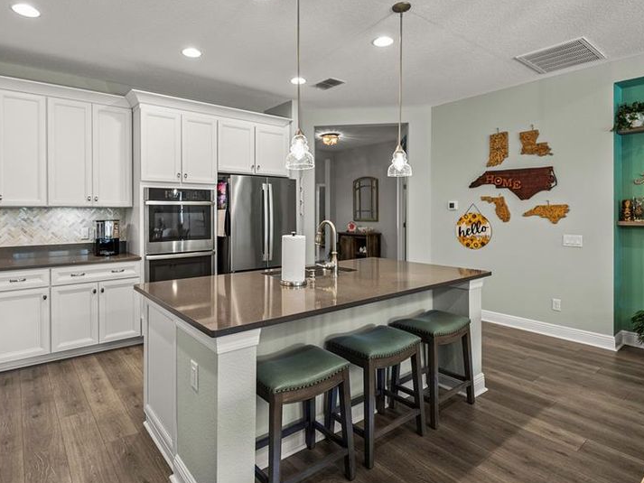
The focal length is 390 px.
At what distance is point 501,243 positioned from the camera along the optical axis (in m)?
4.80

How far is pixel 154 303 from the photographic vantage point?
222 centimetres

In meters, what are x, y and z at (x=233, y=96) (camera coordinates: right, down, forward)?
(-1.10, -1.80, 4.74)

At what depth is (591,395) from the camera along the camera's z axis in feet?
10.2

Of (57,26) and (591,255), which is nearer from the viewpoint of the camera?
(57,26)

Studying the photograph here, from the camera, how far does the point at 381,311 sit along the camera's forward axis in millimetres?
2765

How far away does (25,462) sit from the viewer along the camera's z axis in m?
2.07

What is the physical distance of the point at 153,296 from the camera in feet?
6.67

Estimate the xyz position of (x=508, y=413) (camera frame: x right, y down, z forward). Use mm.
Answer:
(1255, 1158, 2820)

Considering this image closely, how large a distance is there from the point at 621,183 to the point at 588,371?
6.26 ft

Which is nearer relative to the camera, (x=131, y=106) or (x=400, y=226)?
(x=131, y=106)

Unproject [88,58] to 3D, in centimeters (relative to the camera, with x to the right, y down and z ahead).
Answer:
(-215, -169, 342)

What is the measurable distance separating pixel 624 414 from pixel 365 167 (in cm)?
681

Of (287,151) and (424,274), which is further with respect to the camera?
(287,151)

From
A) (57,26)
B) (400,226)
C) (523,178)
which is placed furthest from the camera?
(400,226)

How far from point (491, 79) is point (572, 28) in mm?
1177

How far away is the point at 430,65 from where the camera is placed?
3.86 m

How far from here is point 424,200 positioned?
17.8 feet

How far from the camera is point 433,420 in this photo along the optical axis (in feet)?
8.47

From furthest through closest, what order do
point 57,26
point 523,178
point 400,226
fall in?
point 400,226 → point 523,178 → point 57,26

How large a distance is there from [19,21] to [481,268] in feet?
17.2

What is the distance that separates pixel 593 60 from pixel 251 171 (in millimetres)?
3576

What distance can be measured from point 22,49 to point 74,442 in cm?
321
